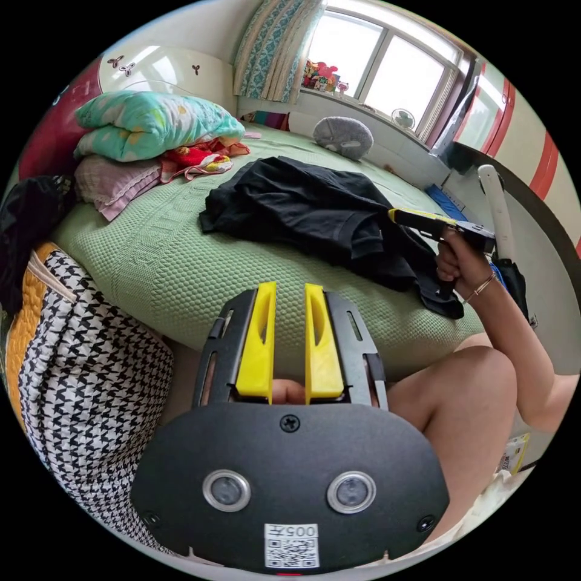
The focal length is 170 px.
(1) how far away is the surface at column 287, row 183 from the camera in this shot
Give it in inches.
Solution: 12.1 inches.
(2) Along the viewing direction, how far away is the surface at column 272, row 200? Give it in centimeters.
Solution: 28.2 centimeters.
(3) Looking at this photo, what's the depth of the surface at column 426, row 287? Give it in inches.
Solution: 12.8 inches.
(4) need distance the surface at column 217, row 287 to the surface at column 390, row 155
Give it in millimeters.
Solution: 2027 millimeters.
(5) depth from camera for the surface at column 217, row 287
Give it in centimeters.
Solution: 22.2 centimeters.
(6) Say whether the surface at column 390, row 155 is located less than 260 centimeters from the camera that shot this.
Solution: Yes.
